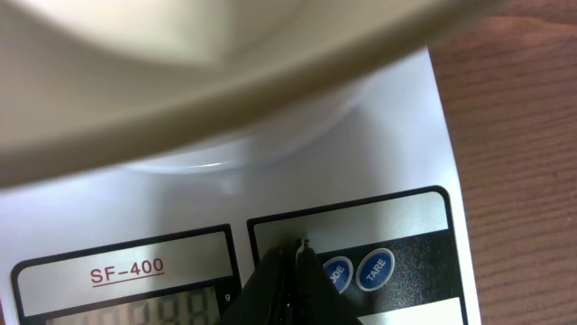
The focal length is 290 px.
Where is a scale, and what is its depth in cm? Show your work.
Pixel: (135, 246)
Edges: (15, 188), (458, 186)
Apparent span = sqrt((458 - 15)^2 + (188 - 186)^2) = 443 px
Physical span ≈ 14.5 cm
Depth = focal length * physical span / apparent span = 290 * 14.5 / 443 = 9.5 cm
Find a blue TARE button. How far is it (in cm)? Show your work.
Pixel: (375, 269)
Edges: (359, 286), (391, 253)
Apparent span = sqrt((391 - 359)^2 + (286 - 253)^2) = 46 px
Physical span ≈ 1.5 cm
Depth = focal length * physical span / apparent span = 290 * 1.5 / 46 = 9.5 cm
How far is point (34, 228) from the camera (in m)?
0.091
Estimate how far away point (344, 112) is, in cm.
9.9
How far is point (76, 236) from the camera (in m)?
0.091
